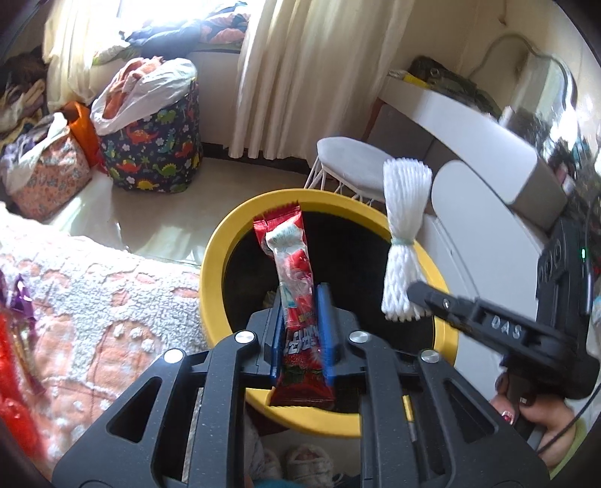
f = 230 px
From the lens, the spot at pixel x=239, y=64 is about 803mm away.
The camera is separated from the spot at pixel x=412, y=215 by 184mm.
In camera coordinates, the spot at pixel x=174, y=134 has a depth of 785mm.
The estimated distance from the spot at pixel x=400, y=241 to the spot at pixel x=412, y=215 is 25mm.
